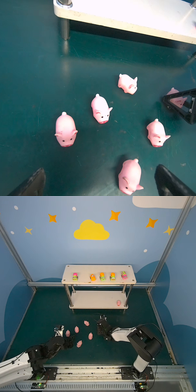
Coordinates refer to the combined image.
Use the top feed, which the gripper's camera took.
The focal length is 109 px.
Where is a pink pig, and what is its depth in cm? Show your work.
Position in the image: (130, 176)
Opposite edges: (118, 178), (140, 175)
Apparent size = √((140 − 118)² + (178 − 175)²) = 22 px
Real size ≈ 3.5 cm
Depth = focal length × real size ÷ apparent size = 109 × 3.5 ÷ 22 = 17.3 cm
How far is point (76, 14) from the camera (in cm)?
21.8
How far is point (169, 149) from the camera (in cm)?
23.0
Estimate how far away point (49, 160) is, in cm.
16.8
